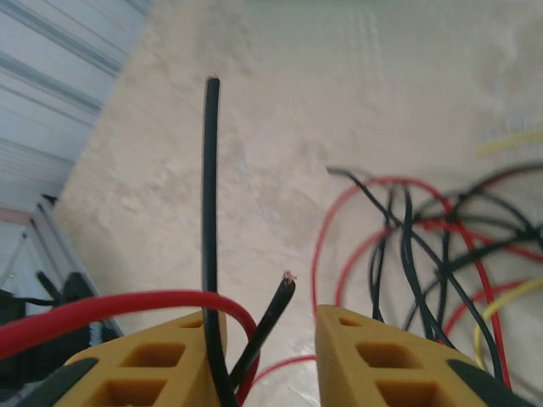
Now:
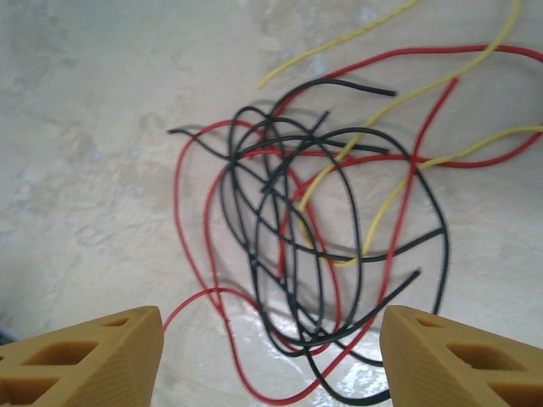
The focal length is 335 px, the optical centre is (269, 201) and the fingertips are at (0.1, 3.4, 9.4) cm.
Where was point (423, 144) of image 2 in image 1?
out of view
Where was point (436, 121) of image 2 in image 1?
out of view
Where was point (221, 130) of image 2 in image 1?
[396, 184]
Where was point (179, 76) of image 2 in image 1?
[361, 112]
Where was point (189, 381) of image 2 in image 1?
out of view
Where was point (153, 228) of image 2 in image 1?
[278, 261]
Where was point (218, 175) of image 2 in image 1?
[375, 234]
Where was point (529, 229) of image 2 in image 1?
out of view
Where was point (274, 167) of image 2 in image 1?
[459, 251]
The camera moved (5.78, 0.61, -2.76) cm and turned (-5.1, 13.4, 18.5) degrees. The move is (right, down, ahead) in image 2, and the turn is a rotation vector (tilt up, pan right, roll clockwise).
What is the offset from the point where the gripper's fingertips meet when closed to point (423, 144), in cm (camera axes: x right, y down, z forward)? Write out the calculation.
Same point in image 1: out of view, so can't triangulate
Depth by eye ≈ 20.2 cm
Right of the camera = (x − centre x) × depth ÷ focal length = (423 − 269) × 20.2 ÷ 335 = 9.3 cm
Down from the camera = (y − centre y) × depth ÷ focal length = (144 − 201) × 20.2 ÷ 335 = -3.4 cm
Offset = (right, down, depth) − fingertips = (9.3, -3.4, 20.2) − (0.1, 3.4, 9.4) = (9.2, -6.8, 10.8) cm
If I closed now, would that point be between the fingertips? no
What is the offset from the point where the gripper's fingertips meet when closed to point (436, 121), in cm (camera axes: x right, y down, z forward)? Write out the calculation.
Same point in image 1: out of view, so can't triangulate
Depth by eye ≈ 19.9 cm
Right of the camera = (x − centre x) × depth ÷ focal length = (436 − 269) × 19.9 ÷ 335 = 9.9 cm
Down from the camera = (y − centre y) × depth ÷ focal length = (121 − 201) × 19.9 ÷ 335 = -4.8 cm
Offset = (right, down, depth) − fingertips = (9.9, -4.8, 19.9) − (0.1, 3.4, 9.4) = (9.8, -8.2, 10.5) cm
If I closed now, would that point be between the fingertips? no
